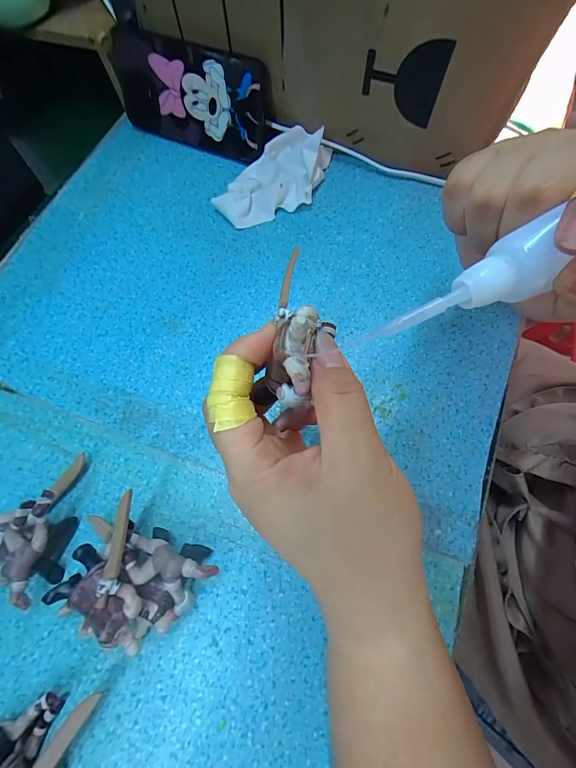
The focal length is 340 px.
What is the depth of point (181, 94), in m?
0.305
